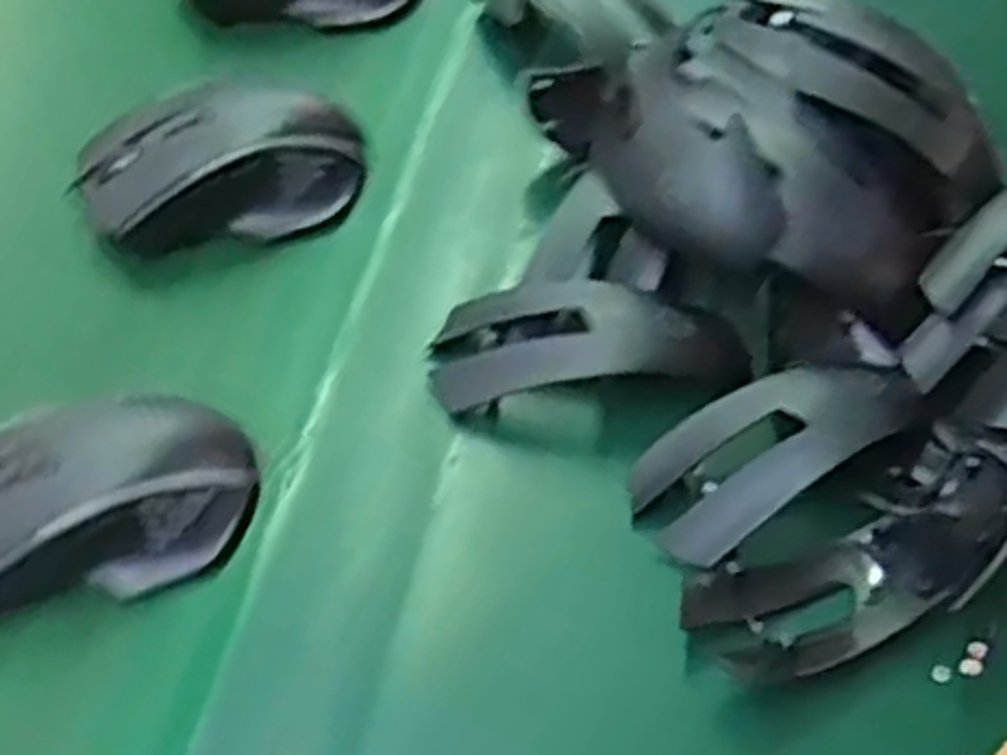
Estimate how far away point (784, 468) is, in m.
0.454
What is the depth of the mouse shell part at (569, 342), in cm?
49.5
